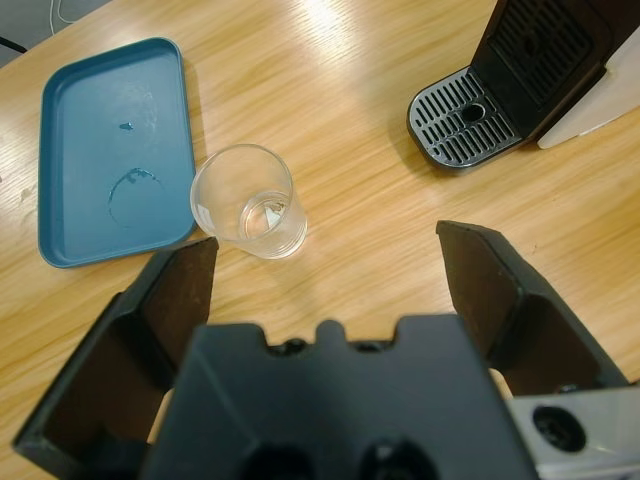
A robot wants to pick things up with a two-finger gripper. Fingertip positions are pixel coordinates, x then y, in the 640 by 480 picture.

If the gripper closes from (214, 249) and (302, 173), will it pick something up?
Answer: Yes

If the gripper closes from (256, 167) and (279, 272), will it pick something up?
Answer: No

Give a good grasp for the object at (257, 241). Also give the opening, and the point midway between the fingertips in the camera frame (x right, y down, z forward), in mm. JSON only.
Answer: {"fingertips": [[203, 240], [290, 159]], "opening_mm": 90, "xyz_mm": [-60, -46, 226]}

